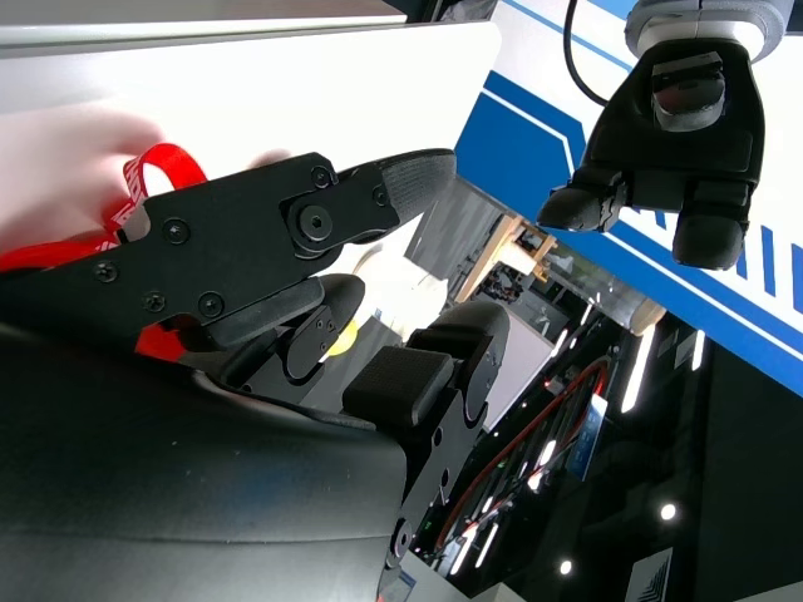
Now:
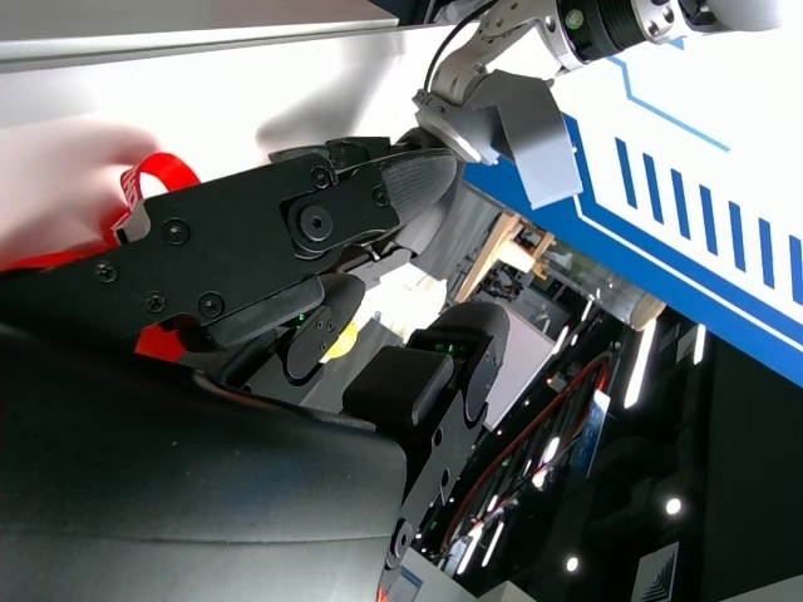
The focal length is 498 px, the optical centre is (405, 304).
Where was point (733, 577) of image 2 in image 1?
[726, 584]
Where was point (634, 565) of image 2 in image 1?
[627, 569]
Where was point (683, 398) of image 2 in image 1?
[680, 404]
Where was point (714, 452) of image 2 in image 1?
[710, 458]
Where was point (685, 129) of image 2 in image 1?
hidden
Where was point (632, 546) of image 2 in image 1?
[626, 550]
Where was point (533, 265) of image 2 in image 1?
[534, 267]
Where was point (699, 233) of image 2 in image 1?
hidden
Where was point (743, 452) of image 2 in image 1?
[739, 459]
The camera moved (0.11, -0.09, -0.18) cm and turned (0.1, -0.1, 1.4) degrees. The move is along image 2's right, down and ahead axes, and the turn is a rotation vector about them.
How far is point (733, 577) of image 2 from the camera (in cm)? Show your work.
Match in image 1: (726, 584)
Lens distortion: small
Corrected for the turn = (726, 584) rotated by (-0.1, 0.1, -1.4) degrees = (734, 578)
Disparity in x = 734 − 733 = 1 px, too small to triangulate
Depth ≈ 230.5 cm
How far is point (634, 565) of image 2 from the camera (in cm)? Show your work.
Match in image 1: (627, 569)
Lens distortion: small
Corrected for the turn = (627, 569) rotated by (-0.1, 0.1, -1.4) degrees = (635, 565)
Disparity in x = 635 − 634 = 1 px, too small to triangulate
Depth ≈ 283.7 cm
